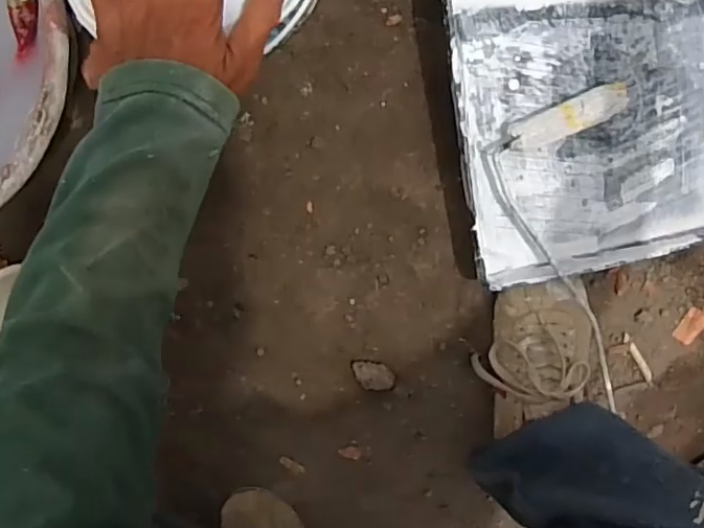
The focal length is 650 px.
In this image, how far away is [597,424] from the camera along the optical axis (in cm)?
46.0

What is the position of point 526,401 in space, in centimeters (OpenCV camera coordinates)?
(15.5, 13.0, 57.3)

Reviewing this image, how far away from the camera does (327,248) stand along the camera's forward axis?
60.9cm

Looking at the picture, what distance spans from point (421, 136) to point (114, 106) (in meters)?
0.31

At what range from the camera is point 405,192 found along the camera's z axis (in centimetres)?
59.2

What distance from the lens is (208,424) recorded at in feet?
2.19

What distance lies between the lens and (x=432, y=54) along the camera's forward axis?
0.56 meters

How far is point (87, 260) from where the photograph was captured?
1.003 ft

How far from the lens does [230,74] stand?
350mm

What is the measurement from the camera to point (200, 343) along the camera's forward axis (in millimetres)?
644

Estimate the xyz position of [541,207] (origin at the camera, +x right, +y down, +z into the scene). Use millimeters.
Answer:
(170, -49, 566)

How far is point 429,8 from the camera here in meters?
0.55

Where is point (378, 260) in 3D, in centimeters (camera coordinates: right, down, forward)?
(2.5, -0.3, 61.1)
